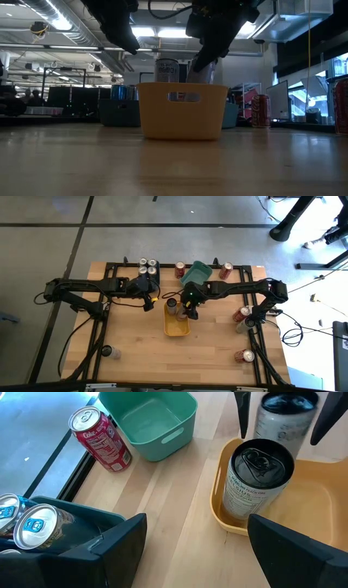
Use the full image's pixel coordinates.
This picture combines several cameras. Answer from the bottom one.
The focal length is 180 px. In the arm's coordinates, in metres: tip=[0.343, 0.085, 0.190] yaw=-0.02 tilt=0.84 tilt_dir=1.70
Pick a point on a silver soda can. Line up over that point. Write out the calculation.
Silver soda can: pixel (258, 478)
Spot straight below the gripper: (202, 559)
Gap right in the picture ≈ 0.059 m
Gap up in the picture ≈ 0.051 m
Picture right, in the arm's axes = (cos(yaw), sin(yaw)) = (cos(-0.02), sin(-0.02)) = (1.000, -0.020)
Picture up, in the arm's axes = (-sin(yaw), cos(yaw)) = (0.020, 1.000)
Move = gap right × picture right + gap up × picture up = 0.059 × (1.000, -0.020) + 0.051 × (0.020, 1.000) = (0.060, 0.050) m
Goal = tip + move = (0.343, 0.085) + (0.060, 0.050) = (0.403, 0.135) m
Length of the move = √(0.060² + 0.050²) = 0.078 m
Lined up already (within 0.02 m)? 0.078 ≥ 0.02, so no
